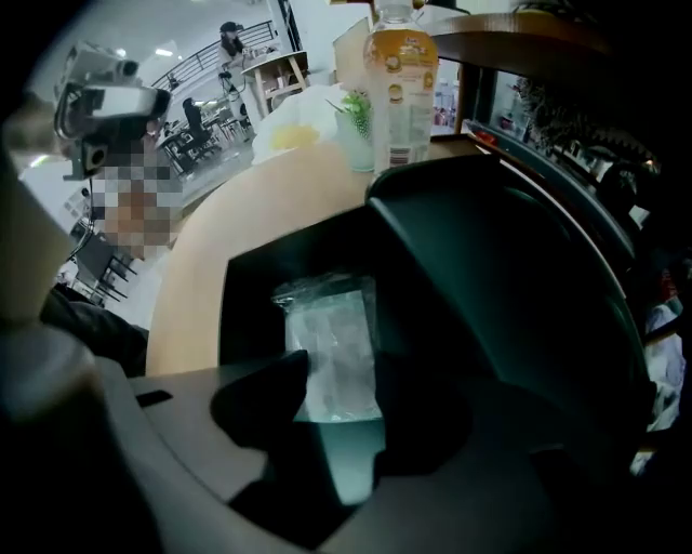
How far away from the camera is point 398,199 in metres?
0.096

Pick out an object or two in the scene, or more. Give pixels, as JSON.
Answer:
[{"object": "dark green container", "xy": [508, 291]}, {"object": "small clear package", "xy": [333, 340]}]

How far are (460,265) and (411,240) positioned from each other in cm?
2.7

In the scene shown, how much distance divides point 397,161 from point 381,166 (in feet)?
0.068

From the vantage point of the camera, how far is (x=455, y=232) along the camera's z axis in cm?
7.7

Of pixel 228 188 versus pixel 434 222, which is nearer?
pixel 434 222

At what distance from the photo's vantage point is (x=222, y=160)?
145.5cm

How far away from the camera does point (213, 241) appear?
24.4 cm

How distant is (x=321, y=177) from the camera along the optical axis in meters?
0.279

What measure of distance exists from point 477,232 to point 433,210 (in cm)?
2.8

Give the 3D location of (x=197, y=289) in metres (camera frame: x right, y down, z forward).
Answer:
(-0.223, 0.024, 0.195)

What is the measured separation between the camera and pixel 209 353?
144mm

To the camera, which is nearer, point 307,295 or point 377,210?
point 377,210

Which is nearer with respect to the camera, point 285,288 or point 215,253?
point 285,288

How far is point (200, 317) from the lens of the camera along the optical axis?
0.557 ft

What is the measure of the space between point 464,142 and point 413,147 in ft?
1.412

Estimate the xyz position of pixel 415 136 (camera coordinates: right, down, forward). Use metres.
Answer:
(0.069, -0.134, 0.125)

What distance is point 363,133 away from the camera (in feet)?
0.652
